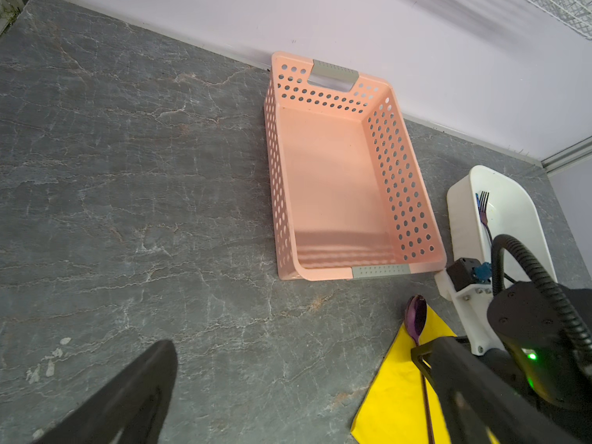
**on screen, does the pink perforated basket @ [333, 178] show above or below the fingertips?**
The pink perforated basket @ [333, 178] appears above the fingertips in the image.

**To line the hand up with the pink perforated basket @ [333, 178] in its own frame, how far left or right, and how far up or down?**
Move the gripper 0.061 metres right and 0.064 metres down.

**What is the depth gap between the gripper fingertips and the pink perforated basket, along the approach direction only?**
It's 0.331 metres.

